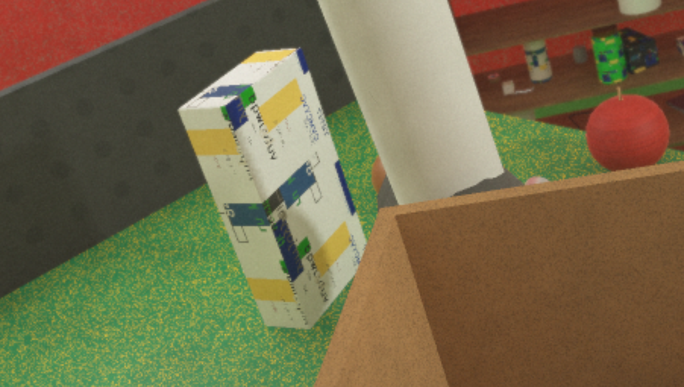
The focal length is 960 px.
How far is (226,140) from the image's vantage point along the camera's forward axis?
0.607 m

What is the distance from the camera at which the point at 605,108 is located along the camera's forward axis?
0.699m

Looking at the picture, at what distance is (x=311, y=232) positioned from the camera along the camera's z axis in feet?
2.186

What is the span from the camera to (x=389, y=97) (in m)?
0.467

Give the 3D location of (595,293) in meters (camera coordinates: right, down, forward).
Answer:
(0.107, 0.042, 0.398)

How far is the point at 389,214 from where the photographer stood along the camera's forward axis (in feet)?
1.321

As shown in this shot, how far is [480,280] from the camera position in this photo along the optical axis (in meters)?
0.407

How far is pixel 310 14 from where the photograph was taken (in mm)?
972

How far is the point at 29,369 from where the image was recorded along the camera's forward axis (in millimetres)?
736

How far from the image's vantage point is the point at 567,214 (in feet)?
1.254
